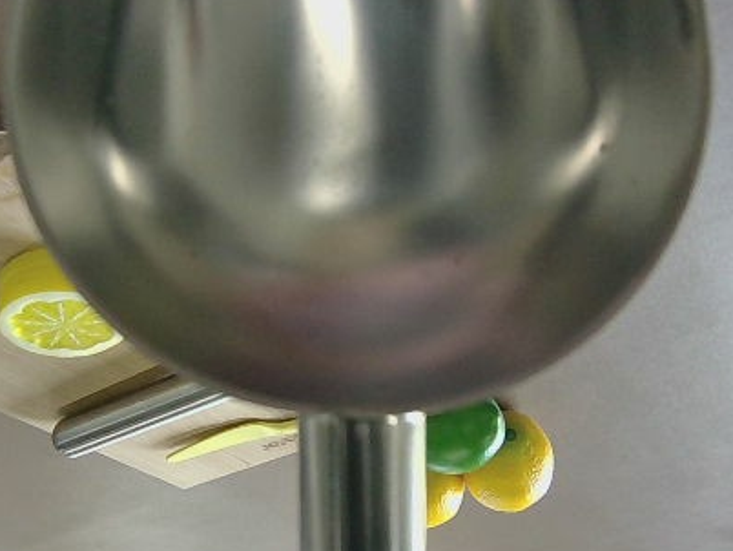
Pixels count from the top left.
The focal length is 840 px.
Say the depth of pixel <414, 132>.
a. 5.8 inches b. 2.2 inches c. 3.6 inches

c

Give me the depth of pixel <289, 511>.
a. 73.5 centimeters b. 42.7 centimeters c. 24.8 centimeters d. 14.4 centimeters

a

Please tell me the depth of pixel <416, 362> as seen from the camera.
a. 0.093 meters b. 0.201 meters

a

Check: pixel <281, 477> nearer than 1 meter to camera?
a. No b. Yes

b

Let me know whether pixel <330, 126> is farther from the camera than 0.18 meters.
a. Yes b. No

b

